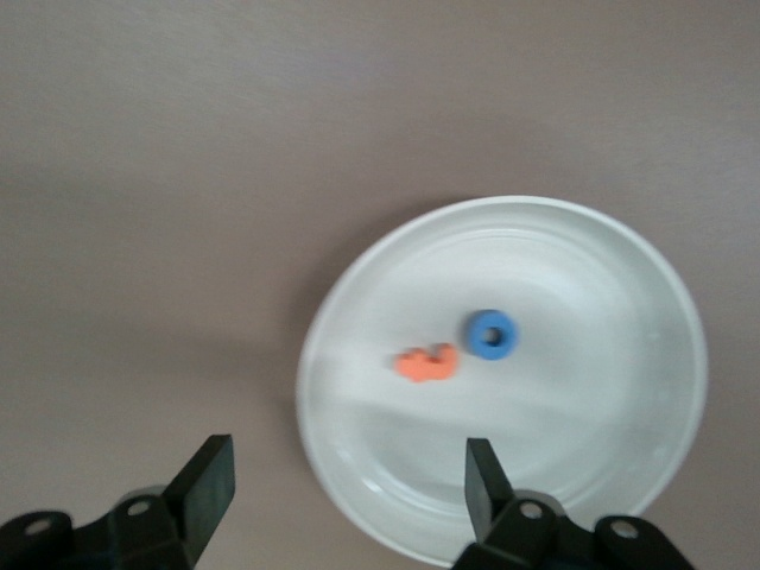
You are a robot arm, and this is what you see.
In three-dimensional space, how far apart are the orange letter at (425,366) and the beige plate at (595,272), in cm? Best guess: 9.6cm.
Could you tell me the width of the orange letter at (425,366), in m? Something like 0.017m.
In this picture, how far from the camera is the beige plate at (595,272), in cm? Looks like 22.6cm.
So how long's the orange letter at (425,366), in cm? Somewhere around 3.3cm.
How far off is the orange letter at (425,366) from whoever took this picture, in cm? The depth is 23.7cm.
